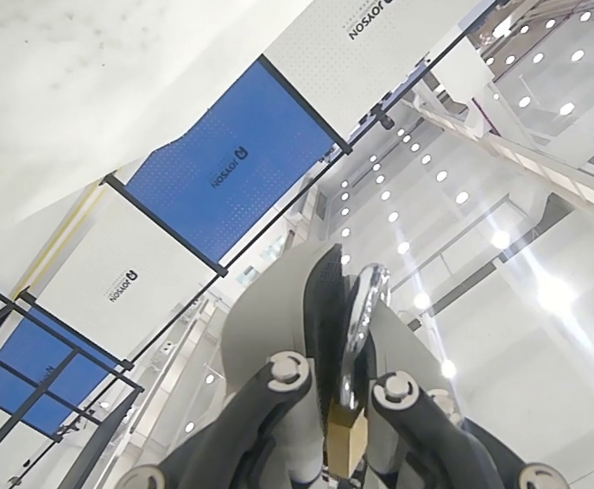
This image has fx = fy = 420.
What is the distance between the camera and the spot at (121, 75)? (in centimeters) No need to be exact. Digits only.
27

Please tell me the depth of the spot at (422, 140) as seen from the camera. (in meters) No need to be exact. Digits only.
12.01

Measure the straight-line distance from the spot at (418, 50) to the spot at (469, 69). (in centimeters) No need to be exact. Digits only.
784

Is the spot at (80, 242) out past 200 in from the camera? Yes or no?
No.

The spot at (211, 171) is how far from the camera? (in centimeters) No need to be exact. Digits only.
339

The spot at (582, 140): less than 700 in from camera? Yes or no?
Yes.

